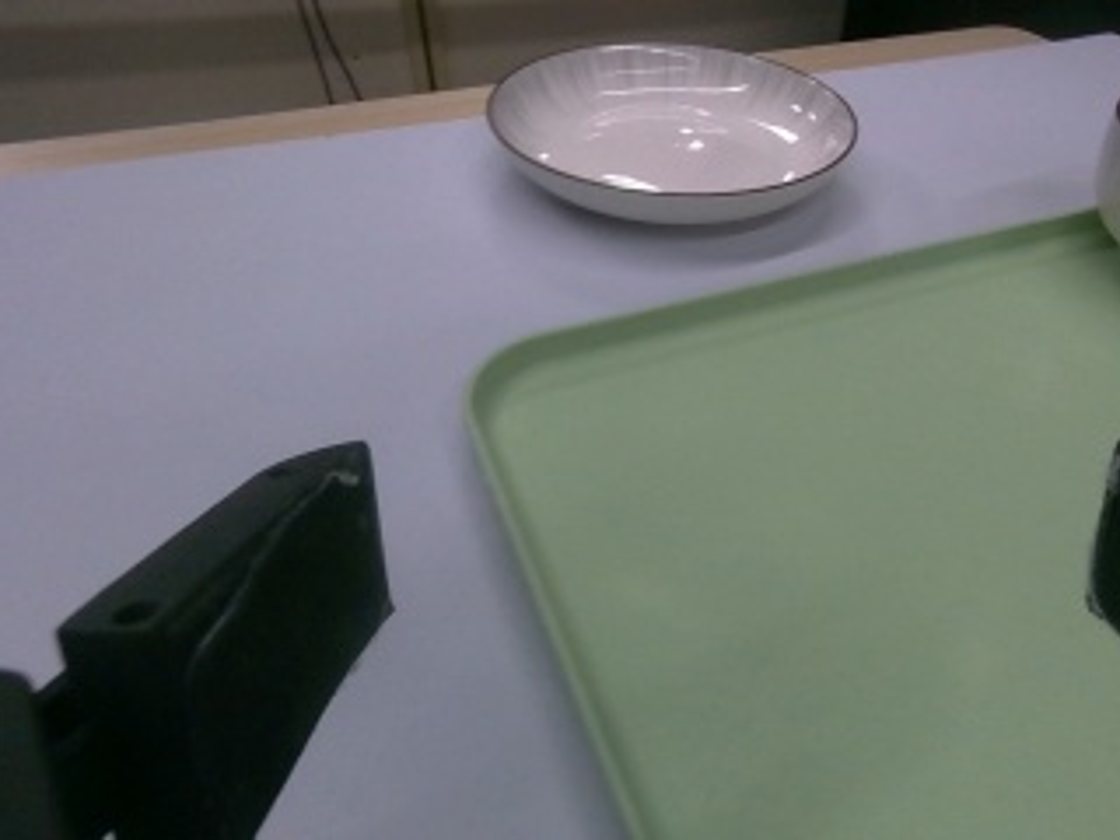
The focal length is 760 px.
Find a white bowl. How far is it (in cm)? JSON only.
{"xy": [666, 131], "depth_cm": 41.1}
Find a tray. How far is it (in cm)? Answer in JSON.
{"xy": [796, 456], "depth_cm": 24.4}
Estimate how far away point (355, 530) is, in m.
0.081
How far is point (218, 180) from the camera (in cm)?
36.1
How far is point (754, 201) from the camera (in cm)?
32.3
